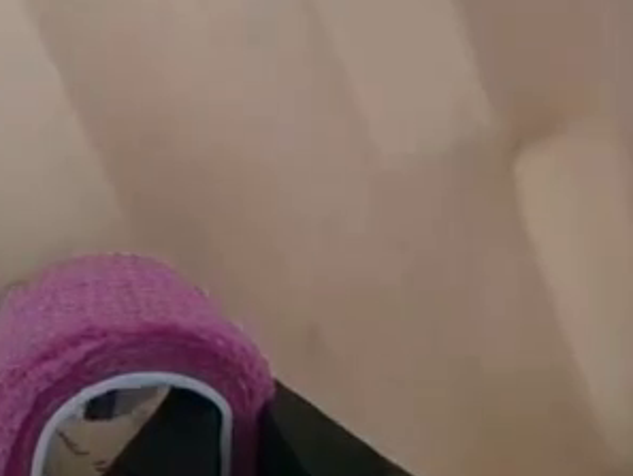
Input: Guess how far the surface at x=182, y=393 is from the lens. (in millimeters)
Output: 94
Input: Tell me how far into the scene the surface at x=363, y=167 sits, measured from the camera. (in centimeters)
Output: 26.9
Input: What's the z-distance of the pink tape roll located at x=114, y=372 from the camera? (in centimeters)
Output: 8.6
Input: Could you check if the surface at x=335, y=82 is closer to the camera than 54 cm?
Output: Yes
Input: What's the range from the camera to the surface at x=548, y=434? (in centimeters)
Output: 30.7
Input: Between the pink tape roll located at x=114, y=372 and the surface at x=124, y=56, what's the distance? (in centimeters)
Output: 18.0
